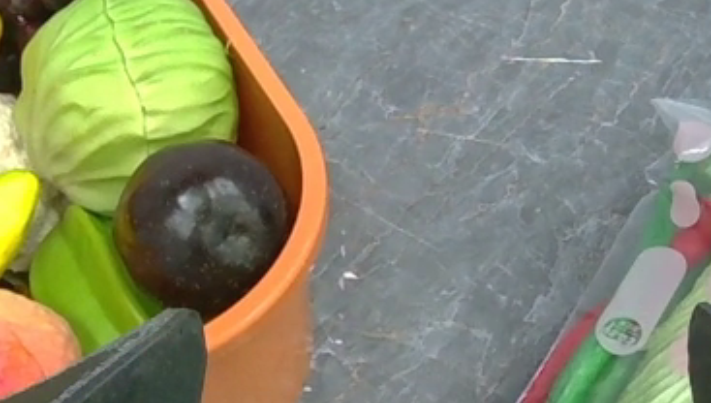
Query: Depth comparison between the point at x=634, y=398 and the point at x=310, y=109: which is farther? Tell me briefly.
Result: The point at x=310, y=109, by depth.
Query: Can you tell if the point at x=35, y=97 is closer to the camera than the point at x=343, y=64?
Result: Yes
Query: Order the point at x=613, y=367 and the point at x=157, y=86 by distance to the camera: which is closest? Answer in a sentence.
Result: It looks like the point at x=157, y=86 is nearer.
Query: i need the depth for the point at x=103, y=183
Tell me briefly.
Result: 35.0 cm, roughly.
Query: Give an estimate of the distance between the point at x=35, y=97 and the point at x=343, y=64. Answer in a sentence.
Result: My estimate is 27.0 cm.
